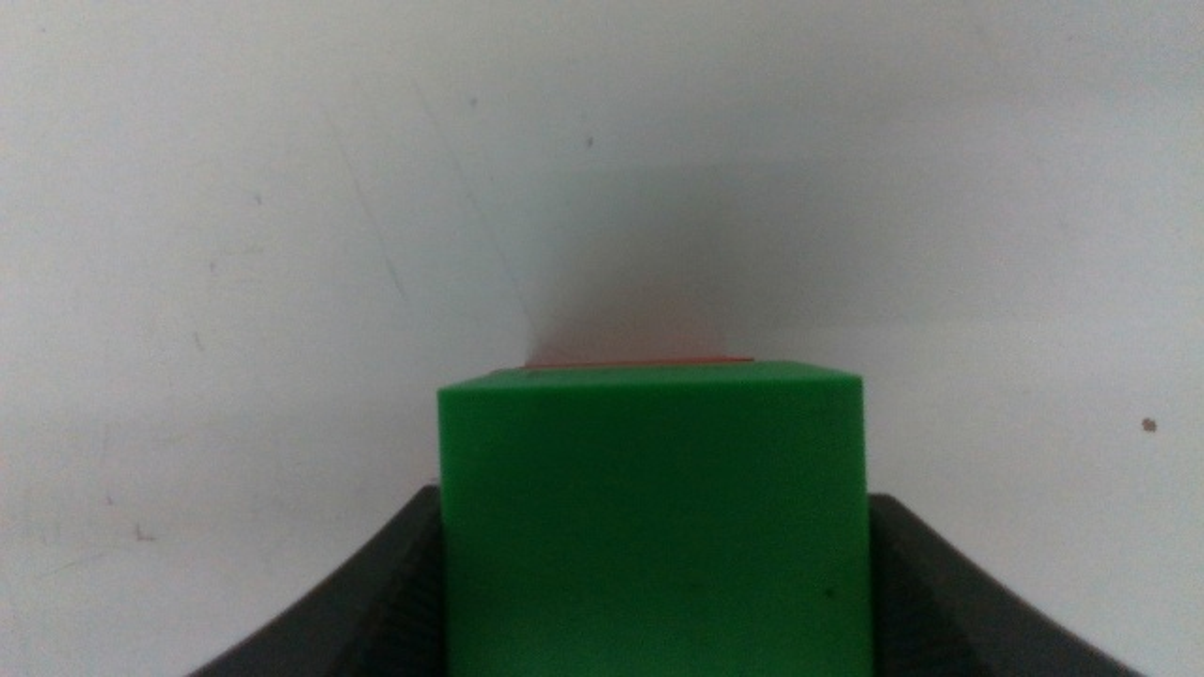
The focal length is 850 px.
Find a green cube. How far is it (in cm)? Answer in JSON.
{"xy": [659, 506], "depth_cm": 10.7}
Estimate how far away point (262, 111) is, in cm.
20.5
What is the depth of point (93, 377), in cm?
20.8
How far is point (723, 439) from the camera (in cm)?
10.8
